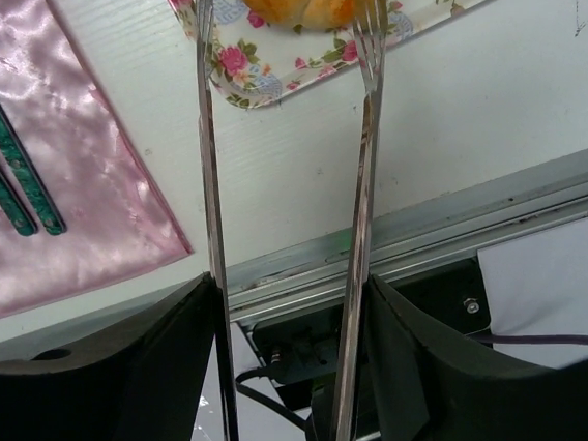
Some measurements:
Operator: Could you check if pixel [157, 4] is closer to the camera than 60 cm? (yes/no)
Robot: yes
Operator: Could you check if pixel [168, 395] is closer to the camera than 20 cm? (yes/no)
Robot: yes
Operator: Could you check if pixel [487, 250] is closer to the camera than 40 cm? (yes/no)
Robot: yes
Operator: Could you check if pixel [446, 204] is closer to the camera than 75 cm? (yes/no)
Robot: yes
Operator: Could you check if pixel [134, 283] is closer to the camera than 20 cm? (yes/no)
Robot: no
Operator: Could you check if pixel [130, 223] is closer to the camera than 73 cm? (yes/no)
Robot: yes
